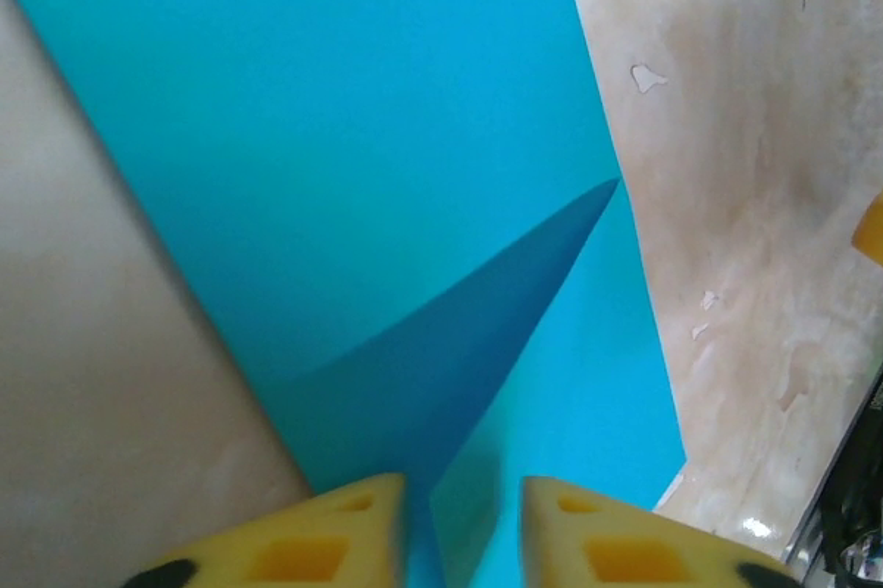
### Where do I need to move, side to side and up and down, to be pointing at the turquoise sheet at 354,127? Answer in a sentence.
The alignment correction needed for the turquoise sheet at 354,127 in the gripper's frame is 0.017 m left and 0.056 m up.

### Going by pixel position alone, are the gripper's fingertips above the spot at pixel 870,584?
Yes.

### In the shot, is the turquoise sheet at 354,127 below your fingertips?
No.

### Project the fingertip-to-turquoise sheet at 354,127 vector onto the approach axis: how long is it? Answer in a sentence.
The gripper's remaining advance to be level with the turquoise sheet at 354,127 is 0.023 m.

